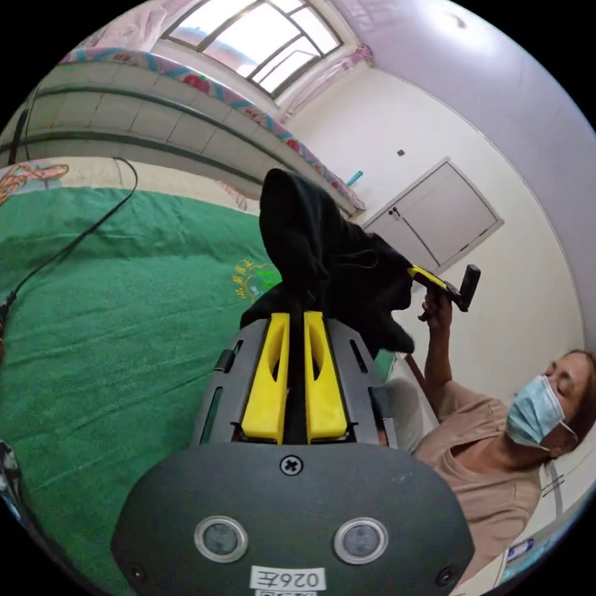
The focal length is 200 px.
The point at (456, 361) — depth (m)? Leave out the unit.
1.865
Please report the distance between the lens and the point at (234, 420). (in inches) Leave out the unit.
2.3
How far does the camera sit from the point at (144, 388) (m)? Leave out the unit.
0.173
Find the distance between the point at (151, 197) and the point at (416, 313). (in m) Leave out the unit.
2.630
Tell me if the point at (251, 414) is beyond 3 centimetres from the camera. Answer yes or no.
yes
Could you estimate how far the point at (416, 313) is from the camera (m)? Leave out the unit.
2.196
